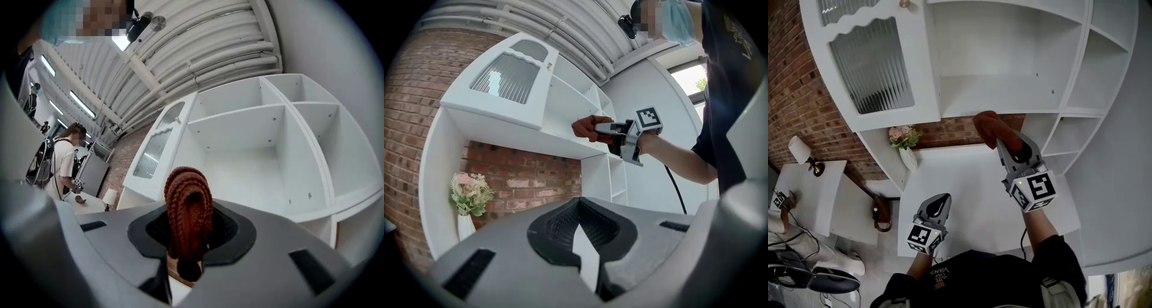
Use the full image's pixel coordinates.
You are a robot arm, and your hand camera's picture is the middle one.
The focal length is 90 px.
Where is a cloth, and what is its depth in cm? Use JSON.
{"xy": [585, 128], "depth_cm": 28.7}
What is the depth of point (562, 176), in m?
0.637
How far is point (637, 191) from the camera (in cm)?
86.5
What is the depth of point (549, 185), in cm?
55.5
